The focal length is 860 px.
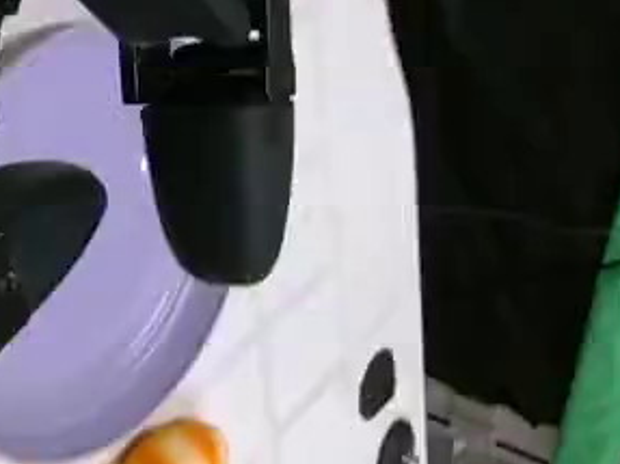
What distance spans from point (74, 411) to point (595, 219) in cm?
69.9

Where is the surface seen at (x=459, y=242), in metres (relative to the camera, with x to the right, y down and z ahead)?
(0.170, 0.010, 1.041)

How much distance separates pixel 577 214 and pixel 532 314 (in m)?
0.133

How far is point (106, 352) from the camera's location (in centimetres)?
41.1

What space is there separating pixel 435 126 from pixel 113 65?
67.7cm

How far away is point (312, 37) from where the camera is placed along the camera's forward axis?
1.701ft

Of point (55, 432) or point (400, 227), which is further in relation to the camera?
point (400, 227)

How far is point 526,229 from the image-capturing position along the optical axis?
99.1 centimetres

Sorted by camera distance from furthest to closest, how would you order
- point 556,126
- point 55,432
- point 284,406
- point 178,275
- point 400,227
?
point 556,126 → point 400,227 → point 284,406 → point 178,275 → point 55,432

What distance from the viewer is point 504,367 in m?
1.065

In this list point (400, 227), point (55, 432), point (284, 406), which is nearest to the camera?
point (55, 432)

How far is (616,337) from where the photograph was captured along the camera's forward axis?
98.6cm

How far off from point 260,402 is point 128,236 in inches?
7.32

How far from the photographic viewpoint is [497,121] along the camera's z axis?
0.967 m

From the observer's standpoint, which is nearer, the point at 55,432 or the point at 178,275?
the point at 55,432

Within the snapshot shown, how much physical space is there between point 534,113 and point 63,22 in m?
0.689

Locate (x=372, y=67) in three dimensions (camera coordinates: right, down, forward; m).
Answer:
(0.042, -0.114, 0.592)

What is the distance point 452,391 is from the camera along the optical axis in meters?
1.114

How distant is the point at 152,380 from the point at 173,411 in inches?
2.27

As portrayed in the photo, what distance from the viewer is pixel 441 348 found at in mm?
1103

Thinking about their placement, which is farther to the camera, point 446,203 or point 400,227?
point 446,203

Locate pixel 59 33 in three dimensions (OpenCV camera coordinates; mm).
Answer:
(-102, -81, 333)

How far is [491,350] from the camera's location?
1.067 meters
